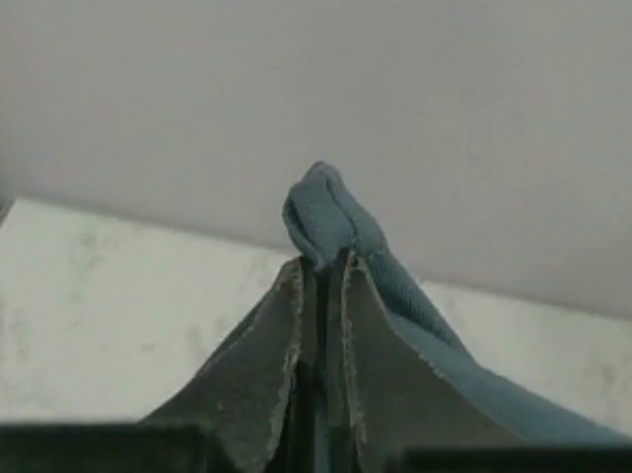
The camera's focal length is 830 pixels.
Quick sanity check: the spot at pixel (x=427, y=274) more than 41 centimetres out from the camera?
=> yes
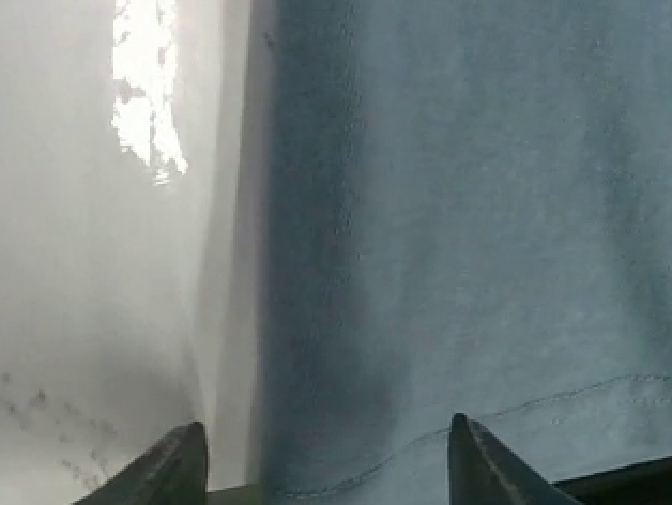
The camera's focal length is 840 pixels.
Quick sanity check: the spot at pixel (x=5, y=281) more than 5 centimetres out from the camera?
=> yes
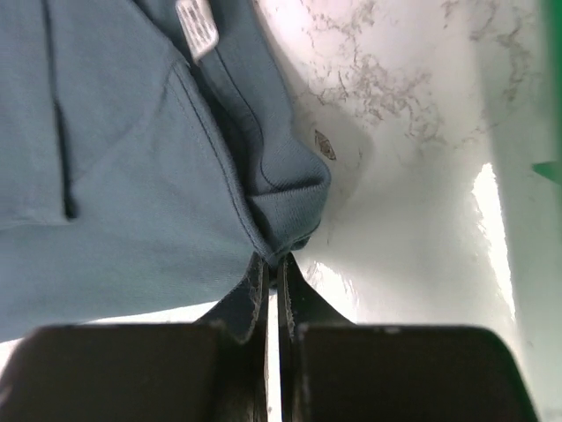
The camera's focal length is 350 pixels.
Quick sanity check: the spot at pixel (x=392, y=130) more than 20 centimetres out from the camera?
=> no
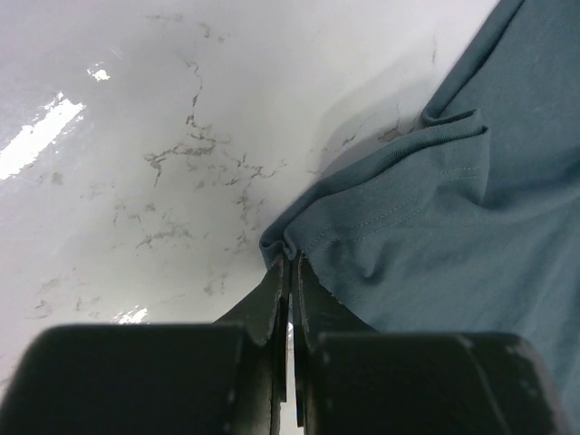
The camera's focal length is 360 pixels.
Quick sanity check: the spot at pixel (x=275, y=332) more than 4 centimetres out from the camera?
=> yes
